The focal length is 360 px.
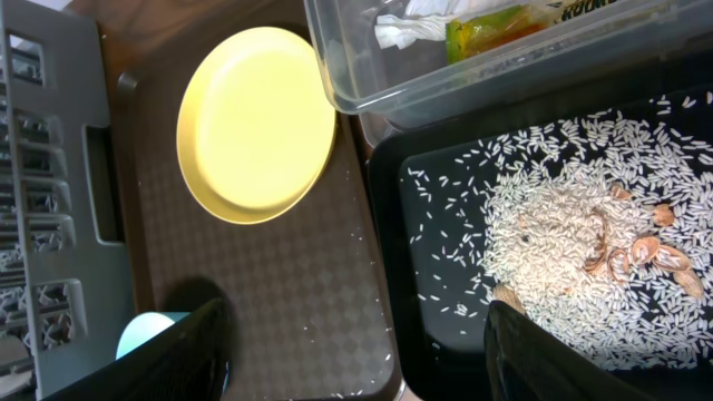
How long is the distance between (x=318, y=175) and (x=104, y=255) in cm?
28.3

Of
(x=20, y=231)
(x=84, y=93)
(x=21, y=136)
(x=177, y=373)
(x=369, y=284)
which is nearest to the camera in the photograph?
(x=177, y=373)

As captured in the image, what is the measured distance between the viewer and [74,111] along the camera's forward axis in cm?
42.6

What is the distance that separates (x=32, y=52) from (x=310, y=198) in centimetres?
37.6

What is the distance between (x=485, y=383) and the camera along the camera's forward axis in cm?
25.9

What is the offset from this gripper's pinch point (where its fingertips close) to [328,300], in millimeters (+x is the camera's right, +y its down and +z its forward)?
(-22, 54, 222)

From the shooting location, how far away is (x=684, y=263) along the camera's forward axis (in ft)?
0.709

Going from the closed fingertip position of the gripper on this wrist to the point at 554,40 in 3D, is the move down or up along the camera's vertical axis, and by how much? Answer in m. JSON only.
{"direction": "up", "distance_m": 0.109}

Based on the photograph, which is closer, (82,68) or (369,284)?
(369,284)

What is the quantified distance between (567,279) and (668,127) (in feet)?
0.370

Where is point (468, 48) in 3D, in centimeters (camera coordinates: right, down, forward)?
(8.2, -10.7, 25.5)

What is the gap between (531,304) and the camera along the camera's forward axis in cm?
25.0

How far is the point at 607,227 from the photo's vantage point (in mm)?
233

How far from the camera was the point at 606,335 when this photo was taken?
0.758 feet

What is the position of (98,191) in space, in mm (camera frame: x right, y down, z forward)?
(-302, -9, 425)

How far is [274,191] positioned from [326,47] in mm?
164

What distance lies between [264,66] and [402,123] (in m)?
0.161

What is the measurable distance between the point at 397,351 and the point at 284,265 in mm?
132

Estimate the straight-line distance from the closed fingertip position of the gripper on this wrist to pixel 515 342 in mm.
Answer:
39

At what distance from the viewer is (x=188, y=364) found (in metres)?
0.080

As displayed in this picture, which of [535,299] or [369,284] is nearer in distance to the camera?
[535,299]

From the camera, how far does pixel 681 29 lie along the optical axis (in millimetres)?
199

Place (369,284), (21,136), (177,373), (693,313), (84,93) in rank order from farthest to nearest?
(84,93)
(21,136)
(369,284)
(693,313)
(177,373)

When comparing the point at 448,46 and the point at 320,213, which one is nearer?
the point at 448,46

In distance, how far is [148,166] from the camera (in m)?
0.422

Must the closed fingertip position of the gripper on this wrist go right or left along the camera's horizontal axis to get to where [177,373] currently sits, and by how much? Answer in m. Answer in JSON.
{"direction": "left", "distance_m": 0.037}

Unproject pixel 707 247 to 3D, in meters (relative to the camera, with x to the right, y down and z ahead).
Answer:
(0.210, 0.029, 0.212)
